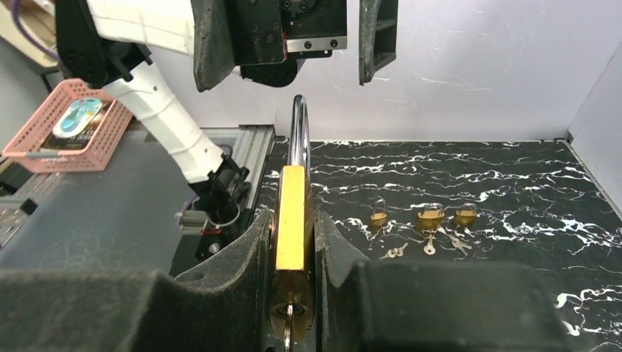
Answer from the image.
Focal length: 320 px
> Depth to the point at (417, 131), please.
Options: 535 mm | 820 mm
820 mm
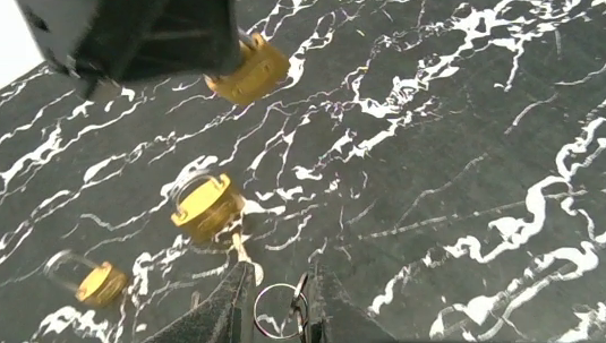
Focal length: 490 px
> Depth to the point at (332, 256), please.
Options: 81 mm | 343 mm | 39 mm | 166 mm
343 mm
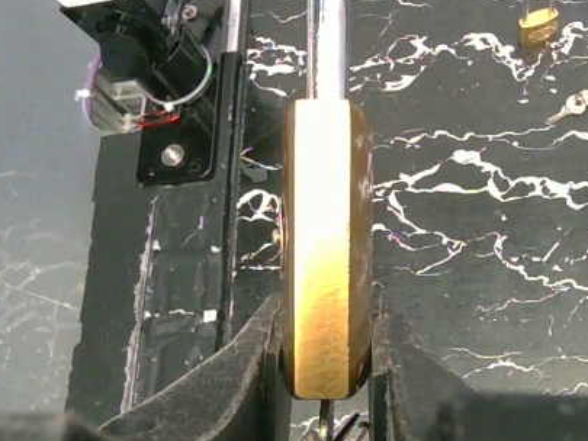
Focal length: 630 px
> Depth to the point at (105, 372), please.
Options: 498 mm | 228 mm
498 mm
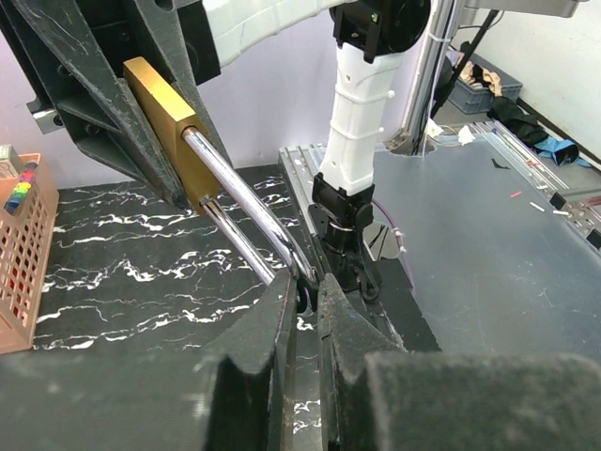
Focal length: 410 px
> Depth to the point at (35, 209), please.
Options: 632 mm | 205 mm | 360 mm
632 mm
